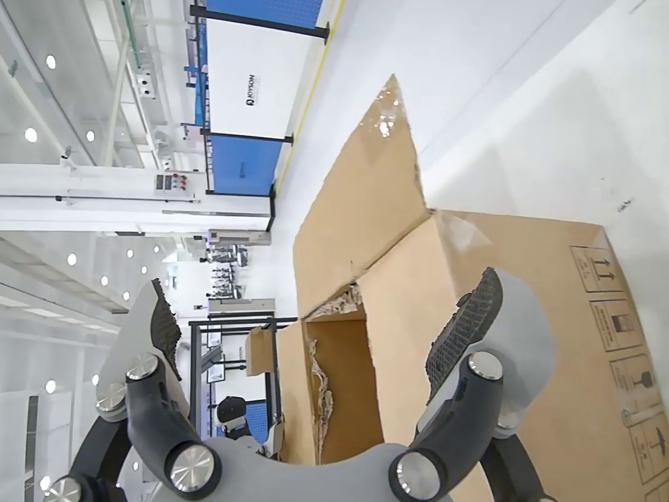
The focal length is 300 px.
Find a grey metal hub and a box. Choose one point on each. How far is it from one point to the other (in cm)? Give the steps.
Grey metal hub: at (64, 494), depth ≈ 6.1 cm
Box: at (259, 356), depth ≈ 143.8 cm
Offset in the image plane ≈ 44.7 cm
Depth offset = 143.8 - 6.1 = 137.7 cm
Straight-line distance = sqrt(offset in the image plane^2 + depth offset^2) = sqrt(44.7^2 + 137.7^2) = 144.8 cm
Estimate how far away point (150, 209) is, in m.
3.832
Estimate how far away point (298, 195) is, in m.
3.621
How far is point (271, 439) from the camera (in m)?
0.443
